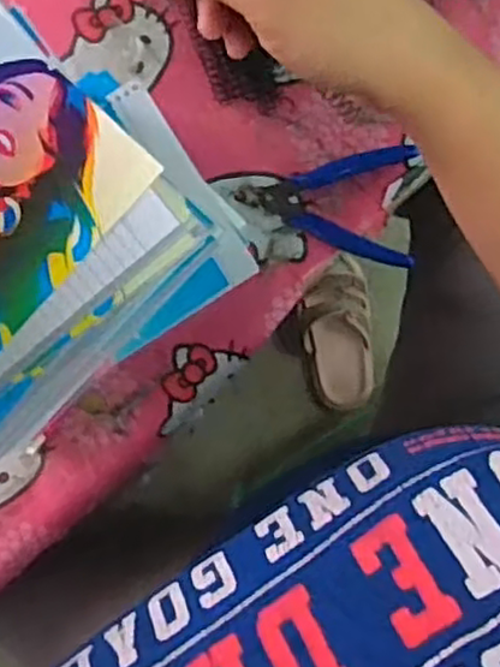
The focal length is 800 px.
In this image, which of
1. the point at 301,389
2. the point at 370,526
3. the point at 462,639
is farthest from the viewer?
the point at 301,389

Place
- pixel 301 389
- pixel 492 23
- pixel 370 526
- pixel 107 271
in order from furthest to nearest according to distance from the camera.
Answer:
pixel 301 389 → pixel 492 23 → pixel 107 271 → pixel 370 526

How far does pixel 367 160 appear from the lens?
0.561 metres

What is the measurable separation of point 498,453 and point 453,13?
1.268 feet

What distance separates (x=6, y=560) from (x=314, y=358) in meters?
0.719

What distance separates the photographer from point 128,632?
12.54 inches

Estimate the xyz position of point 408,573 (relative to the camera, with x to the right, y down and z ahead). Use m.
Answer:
(0.055, 0.085, 0.275)

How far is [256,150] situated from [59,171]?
8.44 inches

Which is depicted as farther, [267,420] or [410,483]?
[267,420]

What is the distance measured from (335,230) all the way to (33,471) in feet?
0.908

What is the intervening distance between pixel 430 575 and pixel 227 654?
0.079m

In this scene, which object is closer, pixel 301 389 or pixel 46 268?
pixel 46 268

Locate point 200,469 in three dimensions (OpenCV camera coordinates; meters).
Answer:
(-0.078, 0.216, 1.275)

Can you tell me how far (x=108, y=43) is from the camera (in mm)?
591

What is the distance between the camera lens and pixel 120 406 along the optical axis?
576mm

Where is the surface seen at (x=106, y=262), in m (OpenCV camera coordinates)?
(-0.067, -0.033, 0.389)

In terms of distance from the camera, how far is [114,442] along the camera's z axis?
57.3cm

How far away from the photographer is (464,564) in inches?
10.52

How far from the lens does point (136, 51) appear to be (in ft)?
1.931

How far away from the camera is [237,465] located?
4.187ft

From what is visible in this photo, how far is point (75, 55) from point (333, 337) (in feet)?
2.344

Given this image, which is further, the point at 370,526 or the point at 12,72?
the point at 12,72

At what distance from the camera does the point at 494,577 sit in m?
0.258
